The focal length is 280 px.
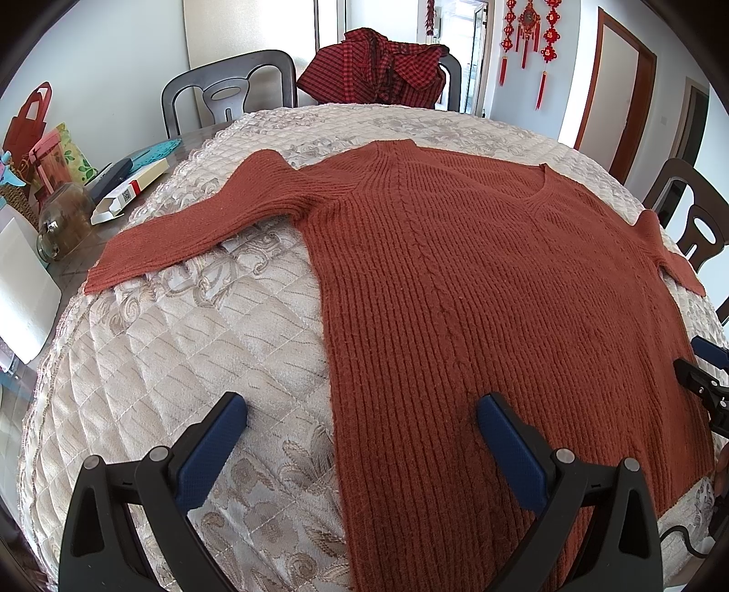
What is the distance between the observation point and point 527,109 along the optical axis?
176.7 centimetres

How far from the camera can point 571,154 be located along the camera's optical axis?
0.408 meters

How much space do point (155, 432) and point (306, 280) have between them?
11.6 cm

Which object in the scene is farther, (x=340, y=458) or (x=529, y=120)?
(x=529, y=120)

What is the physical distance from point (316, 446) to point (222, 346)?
2.72 inches

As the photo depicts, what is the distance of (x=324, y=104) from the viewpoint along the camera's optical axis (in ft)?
1.555

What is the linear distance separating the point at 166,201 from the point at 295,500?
11.98 inches

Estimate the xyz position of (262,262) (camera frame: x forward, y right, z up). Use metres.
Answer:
(0.167, -0.061, 0.032)

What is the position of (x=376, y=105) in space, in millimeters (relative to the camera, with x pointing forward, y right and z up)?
(470, 35, 435)

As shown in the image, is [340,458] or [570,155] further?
[570,155]

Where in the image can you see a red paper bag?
[27,117]

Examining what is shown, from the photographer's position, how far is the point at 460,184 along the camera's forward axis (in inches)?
8.67

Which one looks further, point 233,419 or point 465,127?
point 465,127

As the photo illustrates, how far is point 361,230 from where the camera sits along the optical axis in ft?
0.556

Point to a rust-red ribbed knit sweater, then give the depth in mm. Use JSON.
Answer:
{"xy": [479, 283], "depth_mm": 144}

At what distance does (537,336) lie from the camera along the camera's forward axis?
122mm

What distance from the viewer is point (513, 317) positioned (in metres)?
0.130

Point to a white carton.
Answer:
[129,193]

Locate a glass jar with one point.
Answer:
(63, 222)

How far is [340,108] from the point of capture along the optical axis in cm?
45.2
